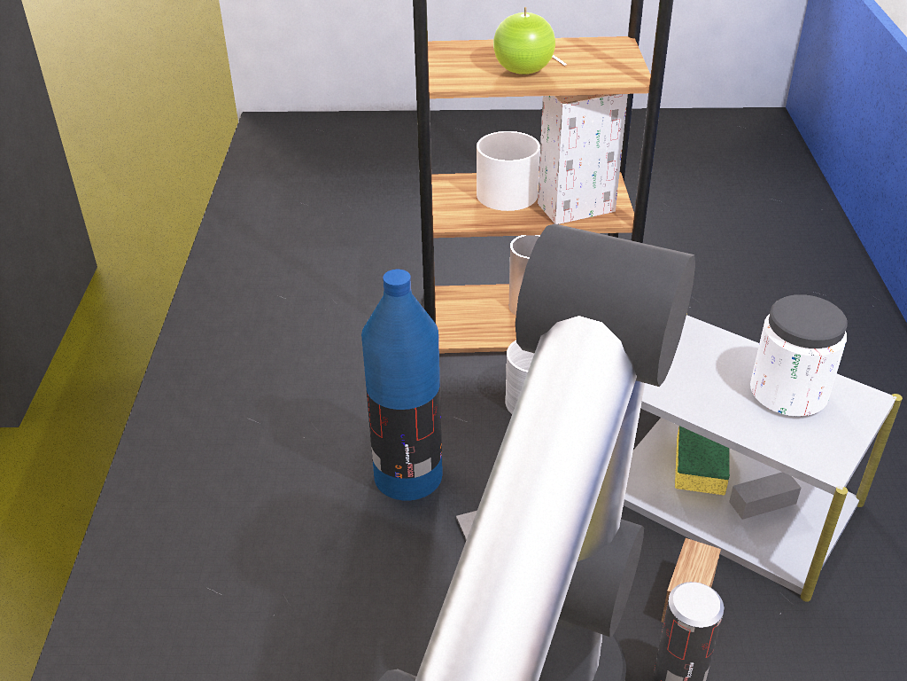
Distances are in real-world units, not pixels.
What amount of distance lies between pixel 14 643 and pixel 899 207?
67.85 inches

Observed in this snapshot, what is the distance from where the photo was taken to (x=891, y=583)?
3.780 ft

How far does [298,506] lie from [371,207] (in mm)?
711

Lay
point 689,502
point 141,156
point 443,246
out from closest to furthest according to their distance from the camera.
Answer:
point 689,502
point 443,246
point 141,156

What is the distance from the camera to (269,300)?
1.59 metres

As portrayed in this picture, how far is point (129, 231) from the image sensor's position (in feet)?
9.76

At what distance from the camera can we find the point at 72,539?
2.07 m

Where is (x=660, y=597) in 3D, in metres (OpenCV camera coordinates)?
(0.235, 0.291, 1.141)

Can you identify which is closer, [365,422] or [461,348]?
[365,422]

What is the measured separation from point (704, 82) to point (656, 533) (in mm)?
1170

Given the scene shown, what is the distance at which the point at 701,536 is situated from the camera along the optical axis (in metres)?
1.19

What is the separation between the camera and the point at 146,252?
2.89 m

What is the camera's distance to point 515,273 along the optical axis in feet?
4.90

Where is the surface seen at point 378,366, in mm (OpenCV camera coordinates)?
(-84, 29, 1129)

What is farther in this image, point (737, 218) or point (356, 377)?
point (737, 218)

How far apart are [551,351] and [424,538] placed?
522mm

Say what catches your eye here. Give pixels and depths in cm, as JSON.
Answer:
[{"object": "sponge", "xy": [701, 464], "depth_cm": 123.8}, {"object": "can", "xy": [688, 633], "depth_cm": 96.6}]

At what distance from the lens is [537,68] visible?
1237 millimetres
